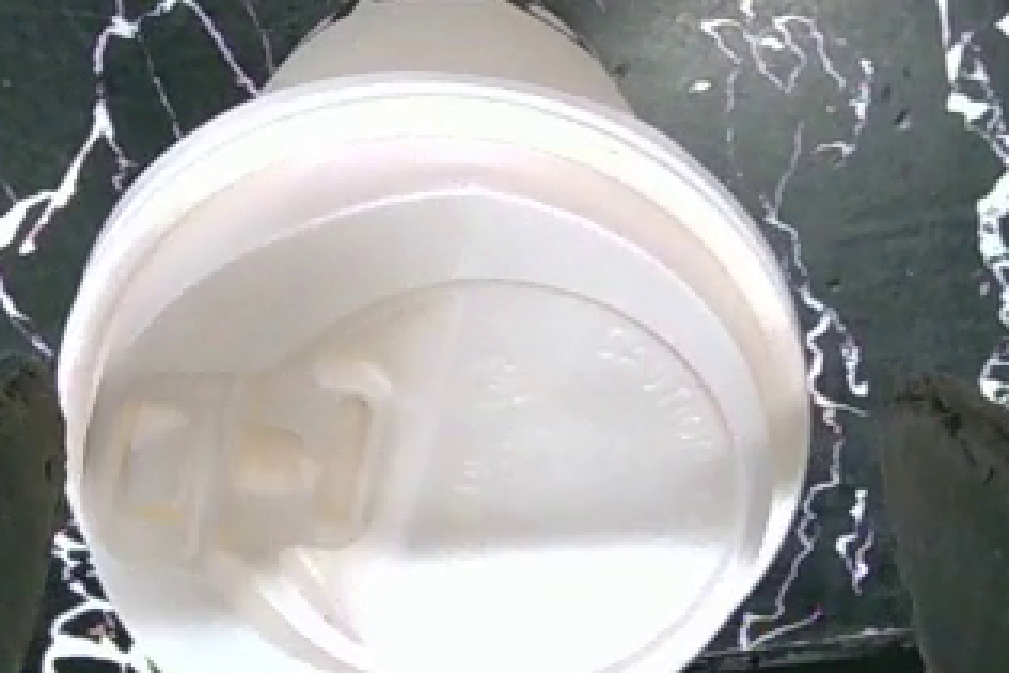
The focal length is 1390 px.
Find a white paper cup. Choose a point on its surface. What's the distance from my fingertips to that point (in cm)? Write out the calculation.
Where the fingertips would meet: at (468, 396), depth ≈ 14.9 cm
White paper cup: at (434, 363), depth ≈ 14.7 cm
Ahead = object depth - fingertip depth = 14.7 - 14.9 = -0.2 cm
Right of the fingertips ≈ -0.4 cm
Down from the fingertips ≈ -0.4 cm
Straight-line distance = √(ahead² + right² + down²) = √((-0.2)² + (-0.4)² + (-0.4)²) = 0.6 cm
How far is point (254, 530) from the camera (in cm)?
15.4
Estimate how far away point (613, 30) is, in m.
0.256
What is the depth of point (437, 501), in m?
0.153
